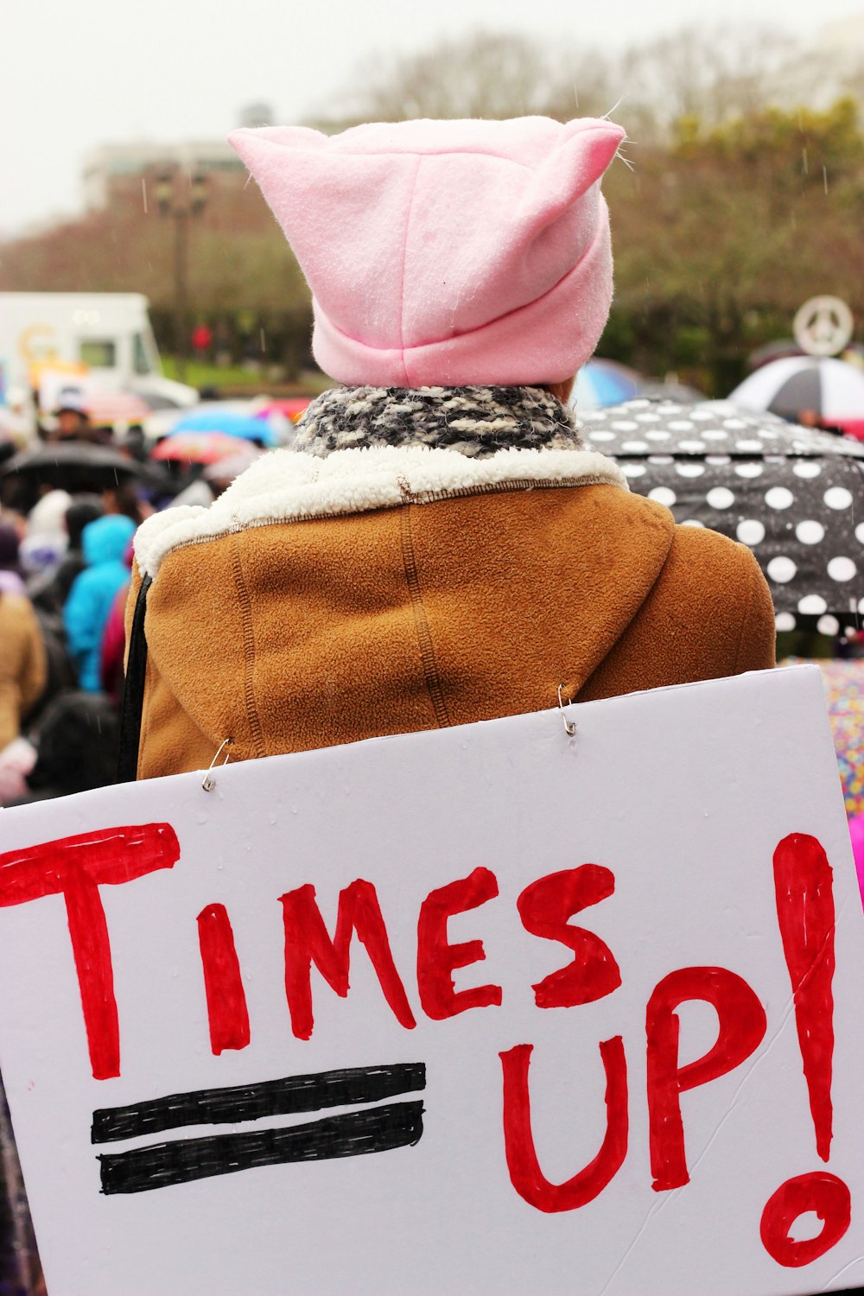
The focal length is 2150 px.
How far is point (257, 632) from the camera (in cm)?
150.1
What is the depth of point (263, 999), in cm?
150.3
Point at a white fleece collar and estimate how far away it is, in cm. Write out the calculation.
Pixel: (360, 489)
Edges: (139, 528), (613, 461)
Span in the image = √((613 − 139)² + (528 − 461)²) = 479 px
Actual span ≈ 34.0 cm
Distance = focal length × actual span ÷ span in the image = 2150 × 34.0 ÷ 479 = 152.6 cm
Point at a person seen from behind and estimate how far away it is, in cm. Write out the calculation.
Pixel: (431, 469)
Edges: (370, 733), (514, 122)
Span in the image = √((514 − 370)² + (733 − 122)²) = 628 px
Actual span ≈ 44.8 cm
Distance = focal length × actual span ÷ span in the image = 2150 × 44.8 ÷ 628 = 153.4 cm
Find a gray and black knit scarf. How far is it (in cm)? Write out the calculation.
Pixel: (438, 419)
Edges: (301, 419), (573, 419)
Span in the image = 573 − 301 = 272 px
Actual span ≈ 19.7 cm
Distance = focal length × actual span ÷ span in the image = 2150 × 19.7 ÷ 272 = 155.7 cm
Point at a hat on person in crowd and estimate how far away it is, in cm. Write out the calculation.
Pixel: (447, 245)
Edges: (269, 202), (610, 276)
Span in the image = √((610 − 269)² + (276 − 202)²) = 349 px
Actual span ≈ 25.3 cm
Distance = focal length × actual span ÷ span in the image = 2150 × 25.3 ÷ 349 = 155.9 cm
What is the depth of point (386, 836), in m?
1.500
